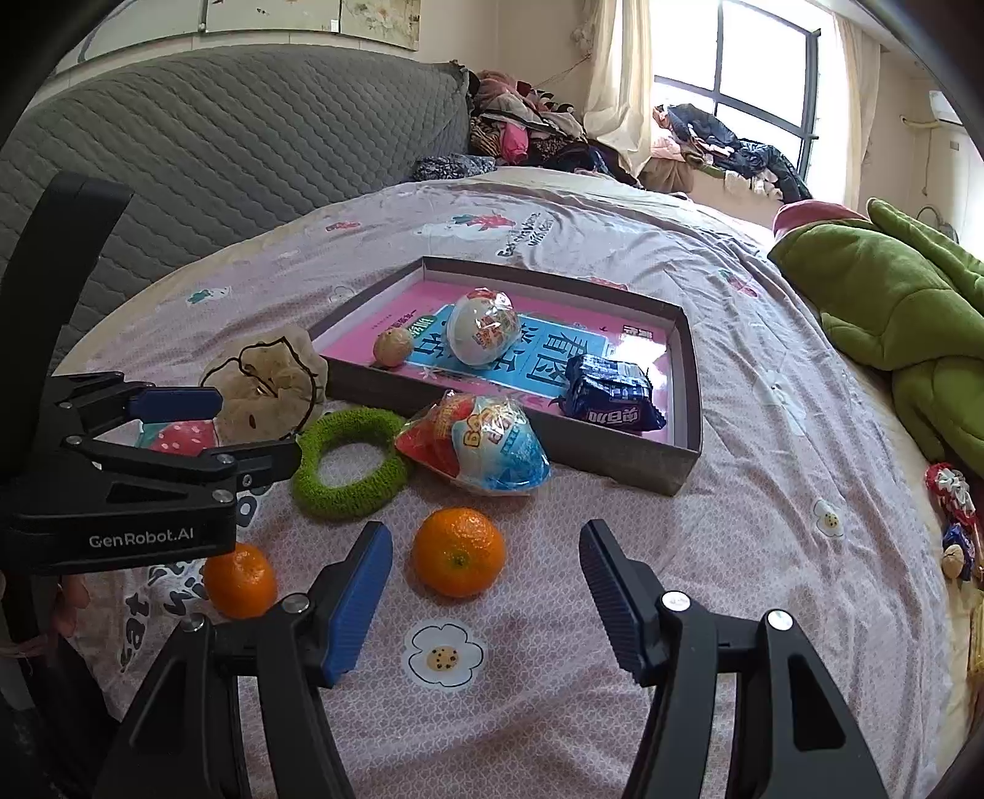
Query: Suppose a depth sensor read the blue snack packet @ column 606, row 392 as exactly as far away as the orange @ column 459, row 551, and the reading for the orange @ column 459, row 551 was accurate. Was the reading for the blue snack packet @ column 606, row 392 too low or too high?
Result: Too low.
Query: Would a depth camera at this viewpoint give the blue snack packet @ column 606, row 392 a lesser depth reading than the orange @ column 459, row 551?
Result: No.
